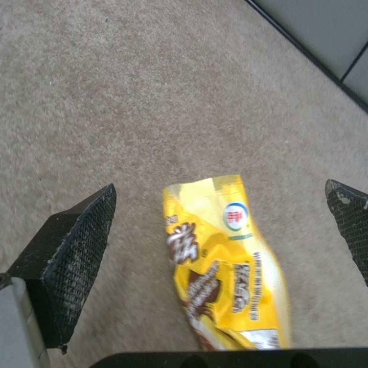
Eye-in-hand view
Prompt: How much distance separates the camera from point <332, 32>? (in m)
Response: 0.500

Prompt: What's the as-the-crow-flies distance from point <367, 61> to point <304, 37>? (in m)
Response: 0.133

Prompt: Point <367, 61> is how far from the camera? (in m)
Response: 0.490

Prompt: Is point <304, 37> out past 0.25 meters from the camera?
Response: yes

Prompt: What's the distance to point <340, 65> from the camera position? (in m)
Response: 0.514

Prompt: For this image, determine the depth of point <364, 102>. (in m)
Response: 0.520

